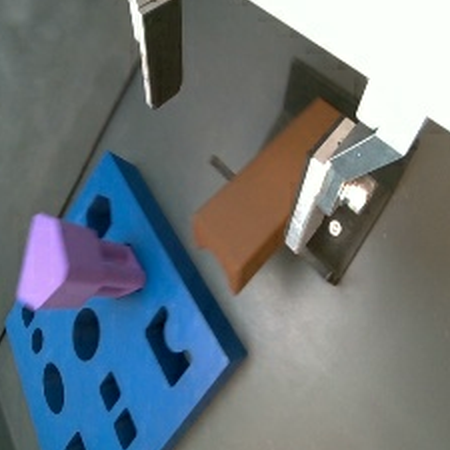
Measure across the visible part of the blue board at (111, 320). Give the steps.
True size ~ 24.6 cm
Edge pixels: (20, 376), (197, 270)
Apparent size = sqrt((197 - 20)**2 + (376 - 270)**2) = 206 px
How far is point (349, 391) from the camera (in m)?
0.267
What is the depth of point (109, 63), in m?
0.417
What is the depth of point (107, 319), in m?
0.335
